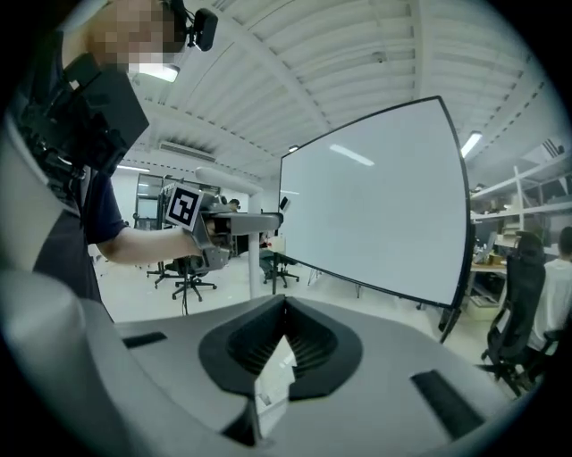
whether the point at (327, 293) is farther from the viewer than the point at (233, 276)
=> no
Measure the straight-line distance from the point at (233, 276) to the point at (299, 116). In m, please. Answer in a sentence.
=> distance from the point at (233, 276) to the point at (299, 116) is roughly 3.18 meters
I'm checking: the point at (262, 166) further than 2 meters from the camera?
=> yes
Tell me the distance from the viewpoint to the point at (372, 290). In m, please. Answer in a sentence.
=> In camera coordinates, the point at (372, 290) has a depth of 1.99 meters.
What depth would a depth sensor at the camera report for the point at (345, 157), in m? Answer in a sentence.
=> The range from the camera to the point at (345, 157) is 0.67 meters.
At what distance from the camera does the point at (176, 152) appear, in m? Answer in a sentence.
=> Relative to the camera, the point at (176, 152) sits at a depth of 2.32 meters.
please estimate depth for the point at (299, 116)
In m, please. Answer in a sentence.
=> The photo places the point at (299, 116) at a depth of 1.92 meters.
